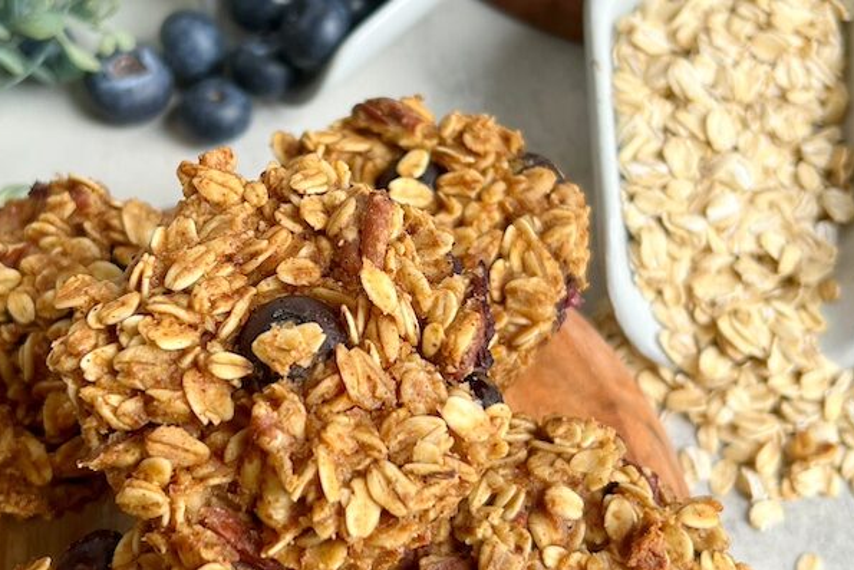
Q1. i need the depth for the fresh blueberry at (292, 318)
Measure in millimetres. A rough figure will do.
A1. 246 millimeters

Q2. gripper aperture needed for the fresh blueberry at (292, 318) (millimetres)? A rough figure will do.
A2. 14 millimeters

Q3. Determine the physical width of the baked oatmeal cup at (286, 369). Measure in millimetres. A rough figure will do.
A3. 64 millimeters

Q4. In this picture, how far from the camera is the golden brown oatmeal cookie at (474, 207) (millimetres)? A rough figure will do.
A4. 294 millimeters

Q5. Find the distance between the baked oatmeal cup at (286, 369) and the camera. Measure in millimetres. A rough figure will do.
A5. 243 millimeters

